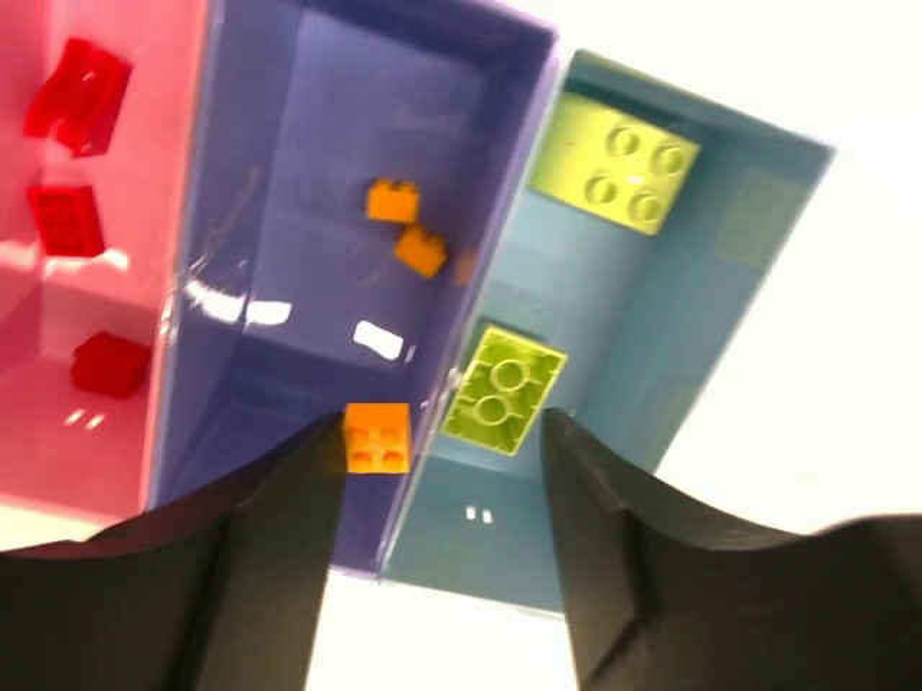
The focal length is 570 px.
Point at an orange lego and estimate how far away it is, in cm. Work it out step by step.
Pixel: (376, 428)
Edge pixels: (376, 403), (376, 472)
Size in the image = 472 - 403 = 69 px
Actual size ≈ 1.8 cm
Distance from the camera = focal length × actual size / size in the image = 570 × 1.8 / 69 = 14.9 cm
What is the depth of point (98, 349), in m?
0.21
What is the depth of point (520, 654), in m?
0.31
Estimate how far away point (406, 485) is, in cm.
17.3
